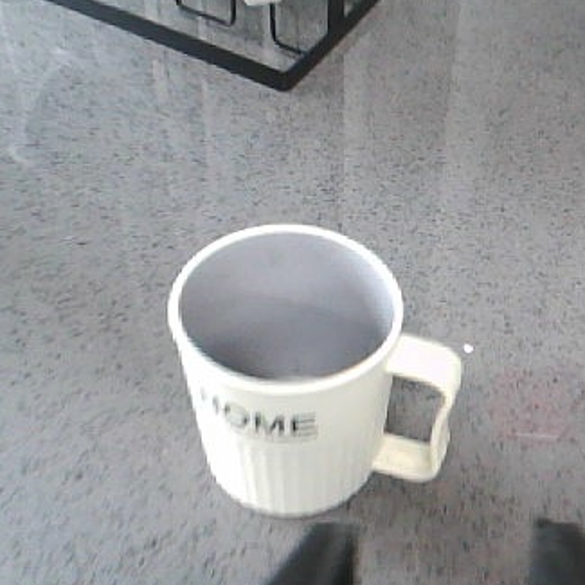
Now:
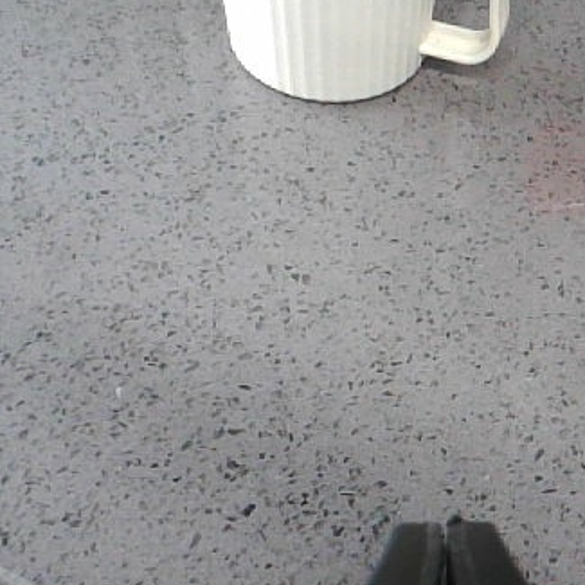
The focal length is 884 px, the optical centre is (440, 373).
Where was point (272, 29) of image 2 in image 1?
[243, 472]
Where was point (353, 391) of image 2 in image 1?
out of view
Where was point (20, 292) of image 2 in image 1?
out of view
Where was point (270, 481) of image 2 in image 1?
out of view
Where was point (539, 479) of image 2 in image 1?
out of view
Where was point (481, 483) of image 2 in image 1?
out of view
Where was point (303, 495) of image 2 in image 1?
out of view
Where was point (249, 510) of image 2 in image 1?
out of view
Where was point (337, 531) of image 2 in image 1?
out of view
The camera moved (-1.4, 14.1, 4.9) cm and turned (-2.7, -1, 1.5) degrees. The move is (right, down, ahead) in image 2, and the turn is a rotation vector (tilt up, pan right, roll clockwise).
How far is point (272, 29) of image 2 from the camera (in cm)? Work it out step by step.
In image 1: (243, 472)
Lens distortion: small
Without the rotation = (243, 472) rotated by (2.7, 1, -1.5) degrees = (262, 435)
Parallax in y = 435 − 29 = 406 px
Pixels from centre = 435 − 373 = 62 px
Depth = (focal length × move down − pixels from centre × move ahead) ÷ parallax = (884 × 14.1 − 62 × 4.9) ÷ 406 = (12464.4 − 303.8) ÷ 406 = 12160.6 ÷ 406 = 30.0 cm
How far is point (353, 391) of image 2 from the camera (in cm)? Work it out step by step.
In image 1: out of view, so can't triangulate
Depth ≈ 25.6 cm
